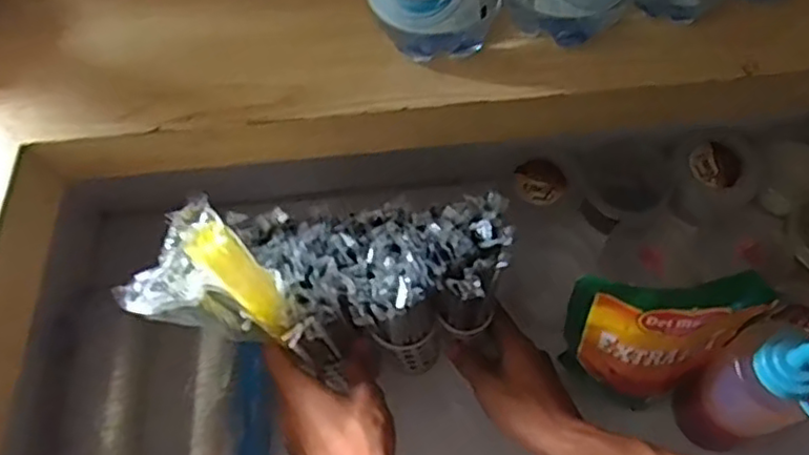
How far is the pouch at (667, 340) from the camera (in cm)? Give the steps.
Endpoints: (565, 316), (774, 308)
Real size ≈ 15.6 cm
Size in the image = √((774 − 565)² + (316 − 308)²) = 209 px
Focal length ≈ 660 px
Distance from the camera = focal length × real size / size in the image = 660 × 15.6 / 209 = 49.3 cm
